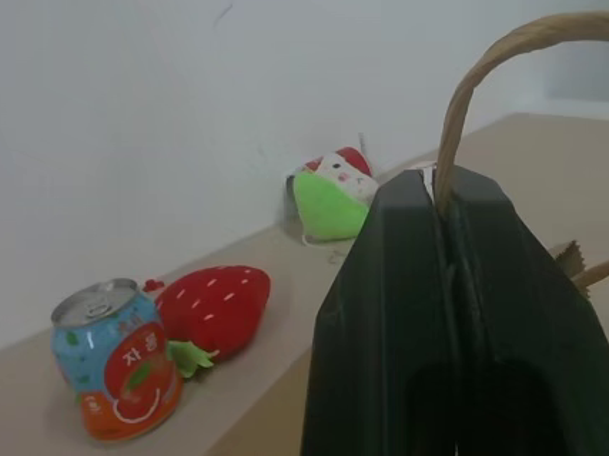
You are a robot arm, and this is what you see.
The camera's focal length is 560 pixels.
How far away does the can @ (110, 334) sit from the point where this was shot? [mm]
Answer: 348 mm
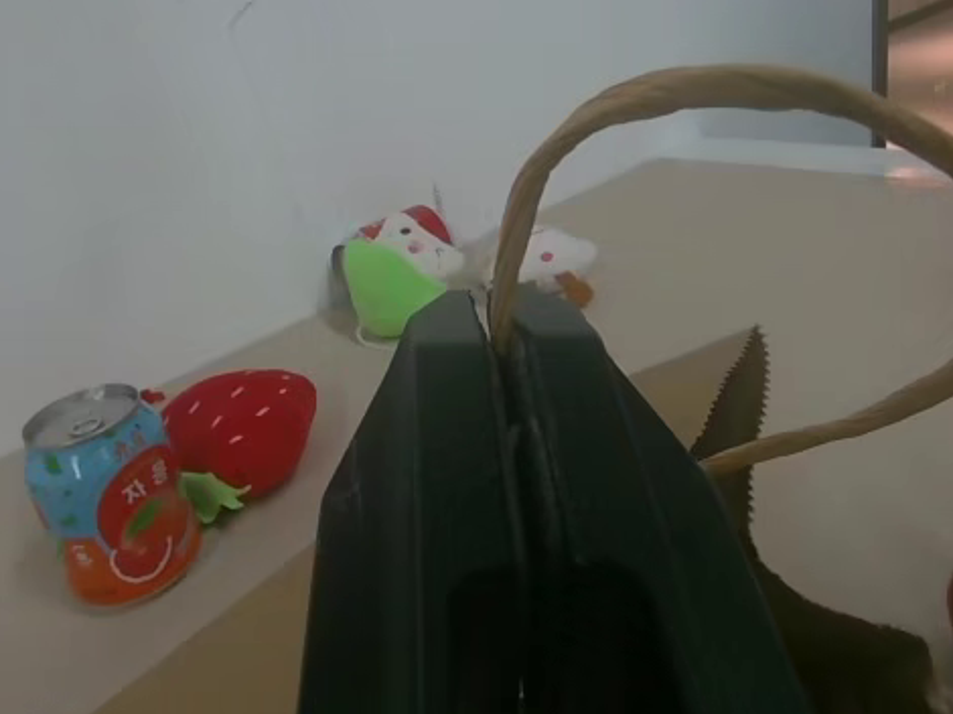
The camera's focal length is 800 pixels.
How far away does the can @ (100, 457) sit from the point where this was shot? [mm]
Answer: 356 mm
